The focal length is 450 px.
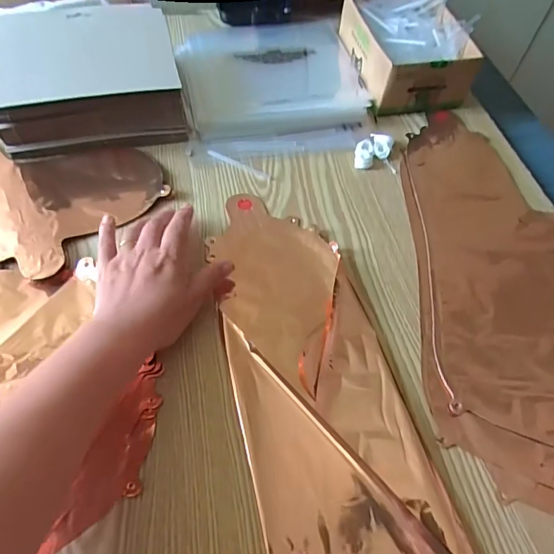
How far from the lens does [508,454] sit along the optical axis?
35.1 cm

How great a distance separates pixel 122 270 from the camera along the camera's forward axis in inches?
14.48

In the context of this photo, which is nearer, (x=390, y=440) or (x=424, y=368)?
(x=390, y=440)

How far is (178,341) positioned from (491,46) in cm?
96.0

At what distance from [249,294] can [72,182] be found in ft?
0.779

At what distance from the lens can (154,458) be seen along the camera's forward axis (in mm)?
335

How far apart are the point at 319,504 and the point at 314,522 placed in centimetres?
1.3

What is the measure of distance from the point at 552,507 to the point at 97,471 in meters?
0.339

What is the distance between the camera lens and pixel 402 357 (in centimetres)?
39.4

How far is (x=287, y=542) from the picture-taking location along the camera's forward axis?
308 mm

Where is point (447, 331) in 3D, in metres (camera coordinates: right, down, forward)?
(0.157, 0.050, 0.409)

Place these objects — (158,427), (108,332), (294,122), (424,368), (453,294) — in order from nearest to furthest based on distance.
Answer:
(108,332)
(158,427)
(424,368)
(453,294)
(294,122)

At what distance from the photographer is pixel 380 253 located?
45.8cm

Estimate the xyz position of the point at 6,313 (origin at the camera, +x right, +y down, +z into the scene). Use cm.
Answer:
(-23.9, 3.2, 39.4)

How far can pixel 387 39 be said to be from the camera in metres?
0.574

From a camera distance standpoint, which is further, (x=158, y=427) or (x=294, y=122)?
(x=294, y=122)

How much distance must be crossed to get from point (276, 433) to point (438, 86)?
47.4 centimetres

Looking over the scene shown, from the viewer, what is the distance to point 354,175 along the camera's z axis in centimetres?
52.2

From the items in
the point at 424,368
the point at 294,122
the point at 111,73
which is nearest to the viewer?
the point at 424,368

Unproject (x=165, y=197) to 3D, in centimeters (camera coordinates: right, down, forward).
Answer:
(-12.0, -8.5, 47.8)

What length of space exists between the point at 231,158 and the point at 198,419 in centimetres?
30.4

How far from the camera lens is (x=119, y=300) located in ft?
1.118

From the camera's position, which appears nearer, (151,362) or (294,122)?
(151,362)
